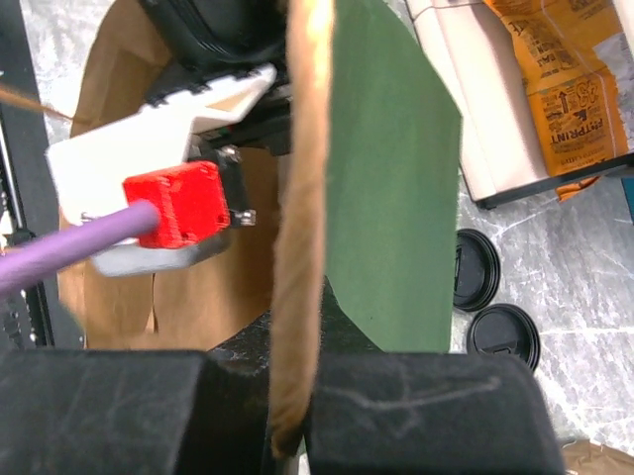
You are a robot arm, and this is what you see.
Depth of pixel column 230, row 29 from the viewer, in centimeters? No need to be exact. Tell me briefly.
The camera sees pixel column 230, row 29 at a depth of 14 centimeters.

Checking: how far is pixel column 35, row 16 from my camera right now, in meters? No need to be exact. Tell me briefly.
Pixel column 35, row 16 appears at a camera distance of 0.36 meters.

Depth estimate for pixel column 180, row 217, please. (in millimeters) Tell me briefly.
Pixel column 180, row 217 sits 93 millimeters from the camera.

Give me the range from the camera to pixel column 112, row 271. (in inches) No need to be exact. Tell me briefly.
Pixel column 112, row 271 appears at a camera distance of 5 inches.

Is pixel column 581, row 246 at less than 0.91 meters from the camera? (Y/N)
Y.

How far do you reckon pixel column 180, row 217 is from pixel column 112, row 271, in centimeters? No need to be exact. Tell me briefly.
The real-world distance between pixel column 180, row 217 and pixel column 112, row 271 is approximately 4 centimeters.

